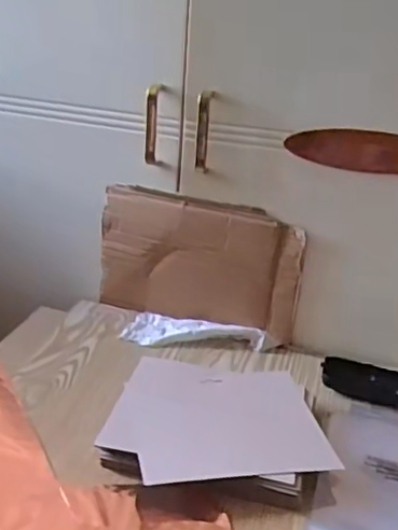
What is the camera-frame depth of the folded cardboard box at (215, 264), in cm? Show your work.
Edges: (101, 245), (300, 282)
Real size parallel to the image plane ~ 27.0 cm
Apparent size = sqrt((300 - 101)**2 + (282 - 245)**2) = 202 px
Focal length ~ 640 px
Depth = focal length * real size / apparent size = 640 * 27.0 / 202 = 85.5 cm
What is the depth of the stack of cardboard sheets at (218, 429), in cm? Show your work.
Edges: (94, 445), (319, 426)
Real size parallel to the image plane ~ 23.0 cm
Apparent size = sqrt((319 - 94)**2 + (445 - 426)**2) = 226 px
Depth = focal length * real size / apparent size = 640 * 23.0 / 226 = 65.1 cm
